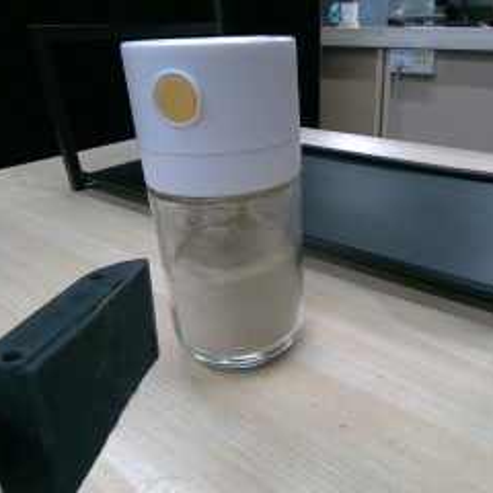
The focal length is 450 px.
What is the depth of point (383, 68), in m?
1.57
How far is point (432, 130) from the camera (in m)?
1.56
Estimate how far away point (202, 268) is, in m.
0.17
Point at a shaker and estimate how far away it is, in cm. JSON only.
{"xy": [212, 91], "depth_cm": 14.0}
